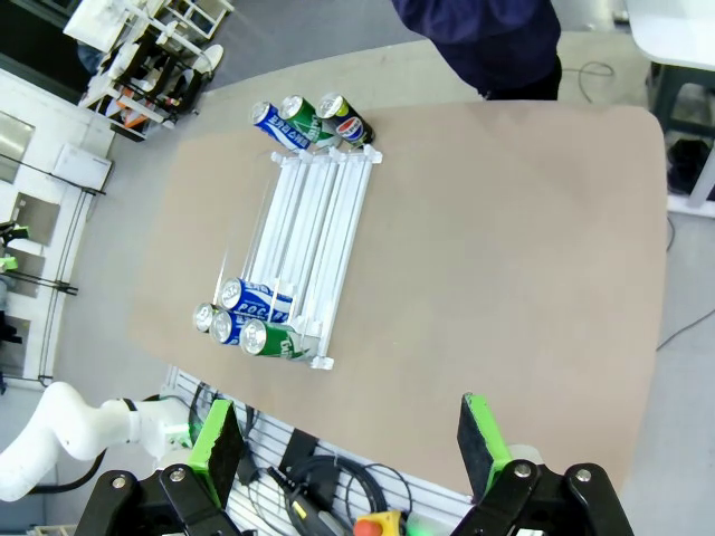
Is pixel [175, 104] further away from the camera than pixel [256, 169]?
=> Yes.
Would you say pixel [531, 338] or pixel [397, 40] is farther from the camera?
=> Pixel [397, 40].
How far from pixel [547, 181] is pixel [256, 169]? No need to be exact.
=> 604 millimeters.
